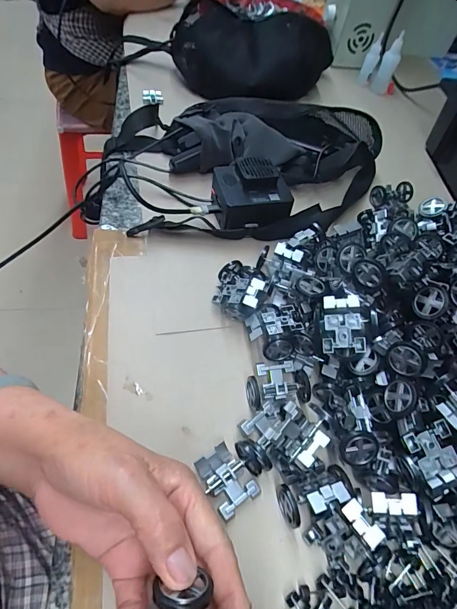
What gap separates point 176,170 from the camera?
0.466 m

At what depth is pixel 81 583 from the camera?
235mm

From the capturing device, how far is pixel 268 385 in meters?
0.310

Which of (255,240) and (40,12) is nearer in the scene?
(255,240)

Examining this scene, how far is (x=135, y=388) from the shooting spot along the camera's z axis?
1.004 feet

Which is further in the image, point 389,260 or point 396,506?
point 389,260

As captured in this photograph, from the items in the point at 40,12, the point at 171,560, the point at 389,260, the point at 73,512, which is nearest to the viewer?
the point at 171,560

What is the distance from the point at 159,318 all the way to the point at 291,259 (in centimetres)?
14.1

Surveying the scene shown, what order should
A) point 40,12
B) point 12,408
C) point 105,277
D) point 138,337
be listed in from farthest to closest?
1. point 40,12
2. point 105,277
3. point 138,337
4. point 12,408

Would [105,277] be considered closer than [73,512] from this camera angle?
No

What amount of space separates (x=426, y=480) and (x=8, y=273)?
1150 mm

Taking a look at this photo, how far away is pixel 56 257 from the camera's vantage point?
1074 millimetres

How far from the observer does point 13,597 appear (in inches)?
10.89

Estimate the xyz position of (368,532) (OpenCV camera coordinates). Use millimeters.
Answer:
(90, 147, 240)

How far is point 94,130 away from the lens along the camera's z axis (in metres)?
1.014

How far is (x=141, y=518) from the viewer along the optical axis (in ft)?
0.574

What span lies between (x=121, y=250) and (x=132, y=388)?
158mm

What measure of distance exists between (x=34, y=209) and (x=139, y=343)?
1.748 meters

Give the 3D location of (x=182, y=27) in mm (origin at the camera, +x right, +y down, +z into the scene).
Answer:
(-71, -426, 569)

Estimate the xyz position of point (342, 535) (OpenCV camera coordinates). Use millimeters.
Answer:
(77, 155, 250)

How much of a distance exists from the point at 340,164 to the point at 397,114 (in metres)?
0.297

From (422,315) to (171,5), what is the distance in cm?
87.0

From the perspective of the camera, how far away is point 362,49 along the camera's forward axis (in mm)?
682
